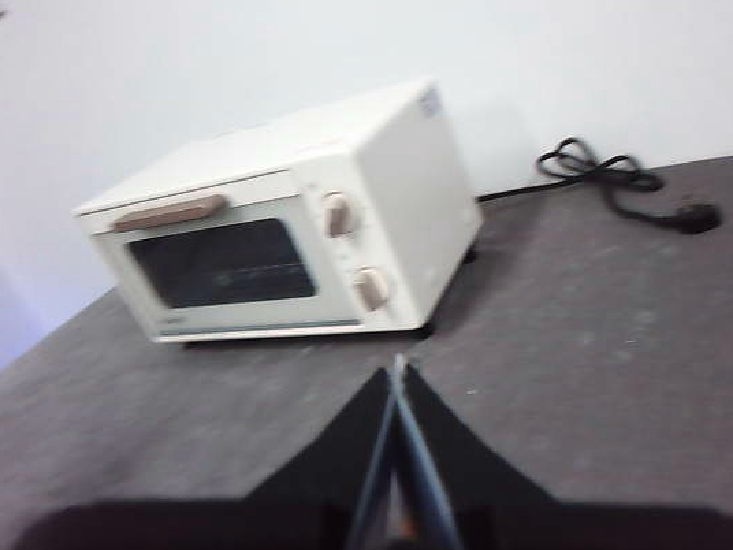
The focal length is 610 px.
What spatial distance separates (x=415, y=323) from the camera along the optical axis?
558mm

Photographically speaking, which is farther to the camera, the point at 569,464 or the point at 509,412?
the point at 509,412

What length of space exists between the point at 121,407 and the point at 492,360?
16.45 inches

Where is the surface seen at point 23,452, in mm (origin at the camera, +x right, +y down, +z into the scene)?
(-365, 189, 686)

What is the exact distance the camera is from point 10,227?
1.359 m

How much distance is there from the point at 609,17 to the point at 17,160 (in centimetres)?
109.2

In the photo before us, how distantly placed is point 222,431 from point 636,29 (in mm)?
600

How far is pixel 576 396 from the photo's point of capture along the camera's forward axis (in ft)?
1.486

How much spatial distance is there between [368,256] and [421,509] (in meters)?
0.441

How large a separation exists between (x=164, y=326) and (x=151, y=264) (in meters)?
0.088

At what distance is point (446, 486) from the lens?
3.27 inches

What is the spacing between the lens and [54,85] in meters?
1.067

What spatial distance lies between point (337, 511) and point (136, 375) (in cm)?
73.8

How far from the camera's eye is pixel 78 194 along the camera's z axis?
47.43 inches

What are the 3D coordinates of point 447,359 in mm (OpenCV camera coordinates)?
(73, 75, 550)

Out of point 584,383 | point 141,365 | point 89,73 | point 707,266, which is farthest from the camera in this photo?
point 89,73

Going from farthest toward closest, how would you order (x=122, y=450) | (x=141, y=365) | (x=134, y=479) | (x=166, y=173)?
(x=141, y=365) → (x=166, y=173) → (x=122, y=450) → (x=134, y=479)

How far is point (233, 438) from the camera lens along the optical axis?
1.857ft

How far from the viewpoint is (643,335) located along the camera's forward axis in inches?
18.94

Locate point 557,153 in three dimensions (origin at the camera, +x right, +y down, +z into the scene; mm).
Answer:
(239, -152, 761)

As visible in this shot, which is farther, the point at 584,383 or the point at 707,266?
the point at 707,266

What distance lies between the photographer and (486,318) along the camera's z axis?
583 mm

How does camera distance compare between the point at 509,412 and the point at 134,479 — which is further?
the point at 134,479
